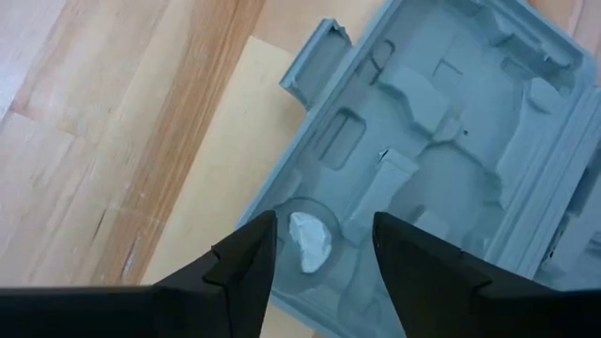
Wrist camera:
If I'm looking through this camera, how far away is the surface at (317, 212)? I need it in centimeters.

about 15.5 centimeters

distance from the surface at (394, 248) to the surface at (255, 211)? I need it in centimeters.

about 7.8 centimeters

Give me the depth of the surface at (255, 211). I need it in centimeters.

about 14.8 centimeters

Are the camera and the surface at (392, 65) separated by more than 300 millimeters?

no

